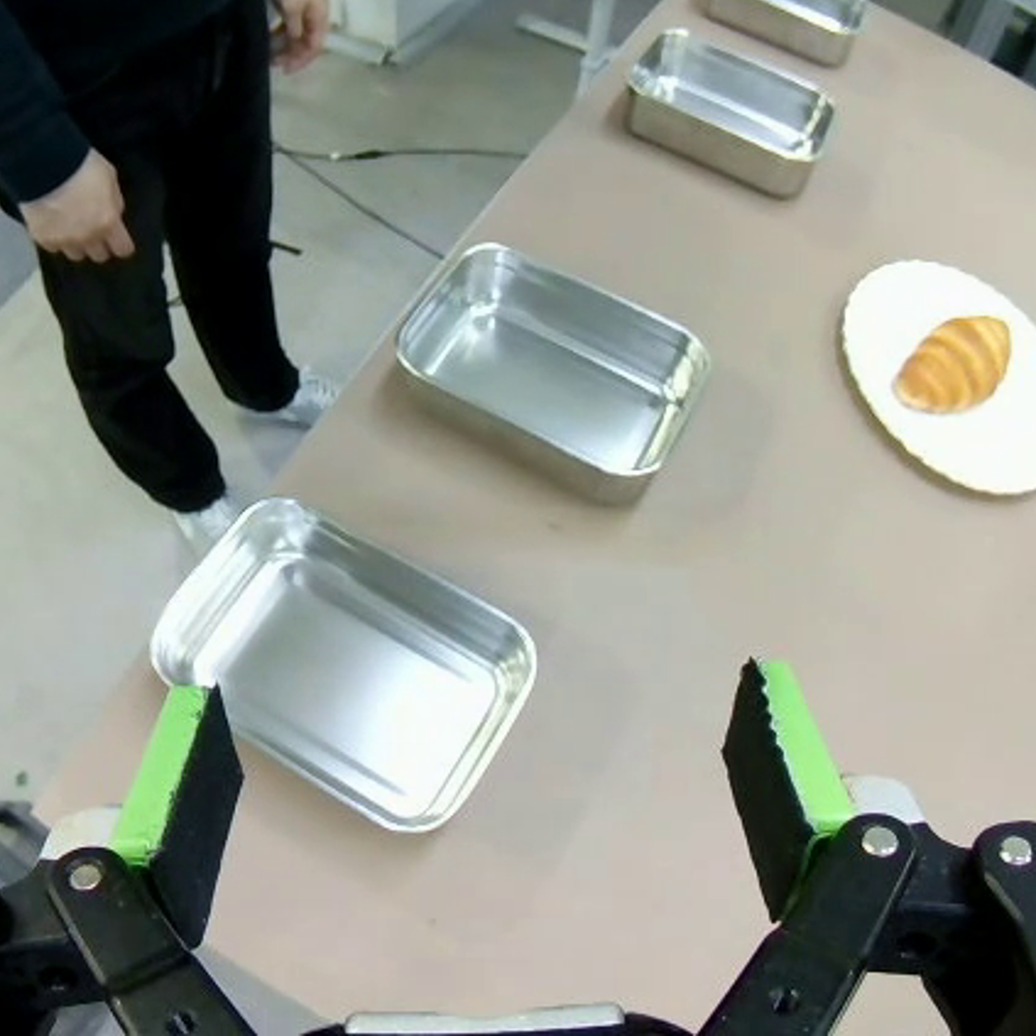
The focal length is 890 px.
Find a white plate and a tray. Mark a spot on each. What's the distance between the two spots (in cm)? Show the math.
White plate: at (1007, 446), depth: about 57.9 cm
Tray: at (375, 679), depth: about 49.9 cm
Gap across the image: about 49.6 cm
Depth gap = 57.9 - 49.9 = 8.0 cm
Straight-line distance = sqrt(gap across the image^2 + depth gap^2) = sqrt(49.6^2 + 8.0^2) = 50.2 cm
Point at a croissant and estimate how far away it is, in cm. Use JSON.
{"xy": [958, 363], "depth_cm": 58.1}
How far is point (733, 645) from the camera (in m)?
0.51
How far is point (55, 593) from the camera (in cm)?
148.2
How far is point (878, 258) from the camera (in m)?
0.69
